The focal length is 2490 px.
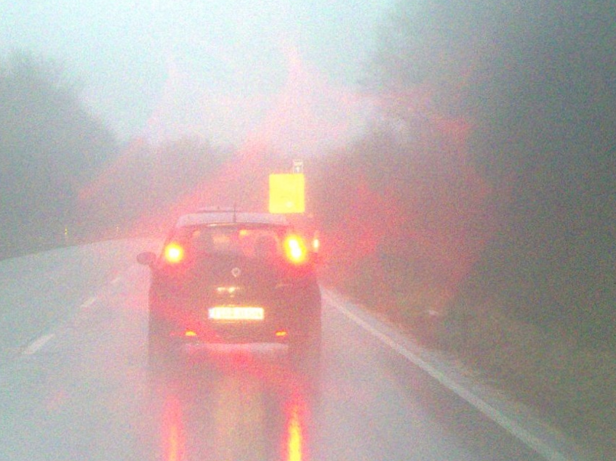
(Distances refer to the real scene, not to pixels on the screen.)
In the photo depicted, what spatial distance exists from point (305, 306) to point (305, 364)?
20.8 inches

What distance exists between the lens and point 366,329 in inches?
910

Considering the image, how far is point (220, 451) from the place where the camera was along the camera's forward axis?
22.9 m

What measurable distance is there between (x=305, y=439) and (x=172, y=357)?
1.47m

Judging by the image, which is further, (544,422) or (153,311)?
(153,311)

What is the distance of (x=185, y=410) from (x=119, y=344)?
2.80 feet

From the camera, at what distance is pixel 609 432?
679 inches

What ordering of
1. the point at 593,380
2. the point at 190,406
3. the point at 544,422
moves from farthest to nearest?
the point at 190,406 → the point at 593,380 → the point at 544,422

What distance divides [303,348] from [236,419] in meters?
0.90

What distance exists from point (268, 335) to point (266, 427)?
837mm

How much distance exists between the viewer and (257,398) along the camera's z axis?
22.9 meters

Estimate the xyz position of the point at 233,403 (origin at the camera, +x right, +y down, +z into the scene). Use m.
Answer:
(-0.68, 1.58, 22.86)

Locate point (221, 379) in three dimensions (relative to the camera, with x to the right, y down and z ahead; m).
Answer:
(-0.79, 1.36, 22.87)

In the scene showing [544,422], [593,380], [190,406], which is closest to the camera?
[544,422]

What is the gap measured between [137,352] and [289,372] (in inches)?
55.7

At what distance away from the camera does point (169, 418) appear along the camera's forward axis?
2277 cm

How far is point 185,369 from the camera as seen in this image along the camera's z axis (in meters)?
23.0

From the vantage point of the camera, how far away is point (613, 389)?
19967 millimetres

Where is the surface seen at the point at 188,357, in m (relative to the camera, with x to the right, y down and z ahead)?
(-1.09, 1.16, 22.78)

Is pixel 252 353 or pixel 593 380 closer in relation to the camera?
pixel 593 380

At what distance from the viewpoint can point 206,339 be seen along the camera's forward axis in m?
22.9

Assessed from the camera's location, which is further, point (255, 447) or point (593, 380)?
point (255, 447)

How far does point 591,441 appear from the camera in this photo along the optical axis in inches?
655
